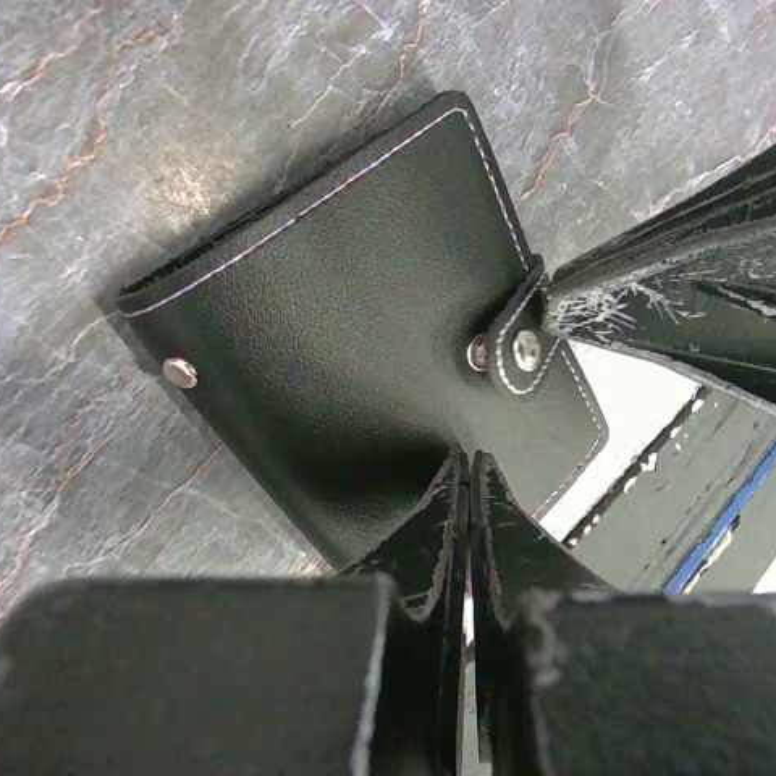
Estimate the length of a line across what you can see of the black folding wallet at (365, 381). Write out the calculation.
Actual size ≈ 8.1 cm
Edge pixels: (241, 458), (543, 273)
Size in the image = √((543 − 241)² + (458 − 273)²) = 354 px
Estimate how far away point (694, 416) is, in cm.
24.1
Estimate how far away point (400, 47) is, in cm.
14.0
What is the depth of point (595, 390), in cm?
20.4
